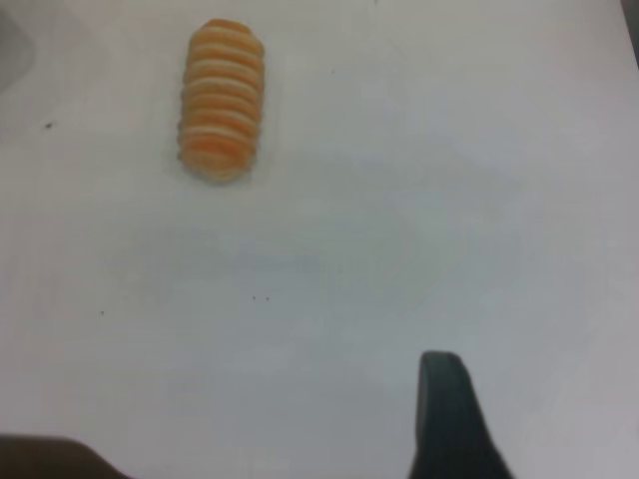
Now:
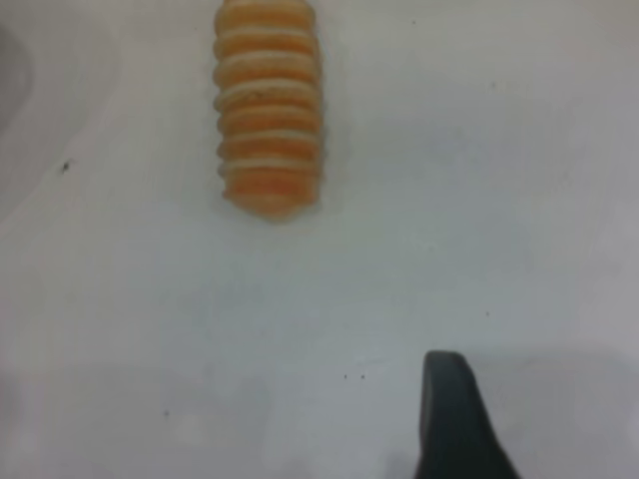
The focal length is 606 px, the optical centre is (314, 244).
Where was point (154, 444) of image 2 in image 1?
[87, 336]
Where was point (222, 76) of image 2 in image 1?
[190, 75]
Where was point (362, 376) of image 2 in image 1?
[267, 300]
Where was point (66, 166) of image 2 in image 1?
[49, 125]
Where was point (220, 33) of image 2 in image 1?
[193, 47]
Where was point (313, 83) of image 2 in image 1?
[257, 90]
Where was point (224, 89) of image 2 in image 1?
[191, 82]
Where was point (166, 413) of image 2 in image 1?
[102, 314]
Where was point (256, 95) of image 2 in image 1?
[216, 87]
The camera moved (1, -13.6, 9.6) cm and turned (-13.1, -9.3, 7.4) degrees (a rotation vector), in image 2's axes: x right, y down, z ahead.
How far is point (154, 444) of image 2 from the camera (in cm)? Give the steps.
In image 1: (87, 336)
Lens distortion: small
Corrected for the turn = (87, 336) rotated by (13.1, 9.3, -7.4) degrees = (200, 216)
Parallax in y = 216 - 444 = -228 px
Pixels from centre = 216 - 244 = -28 px
Depth = (focal length · move down - pixels from centre · move ahead) / parallax = (606 · (-13.6) - (-28) · 9.6) / (-228) = (-8241.6 - (-268.8)) / (-228) = -7972.8 / (-228) = 35.0 cm
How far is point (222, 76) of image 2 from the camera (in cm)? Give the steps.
In image 1: (190, 75)
Lens distortion: small
Corrected for the turn = (190, 75) rotated by (13.1, 9.3, -7.4) degrees = (252, -68)
Parallax in y = -68 - 76 = -144 px
Pixels from centre = -68 - 244 = -312 px
Depth = (focal length · move down - pixels from centre · move ahead) / parallax = (606 · (-13.6) - (-312) · 9.6) / (-144) = (-8241.6 - (-2995.2)) / (-144) = -5246.4 / (-144) = 36.4 cm
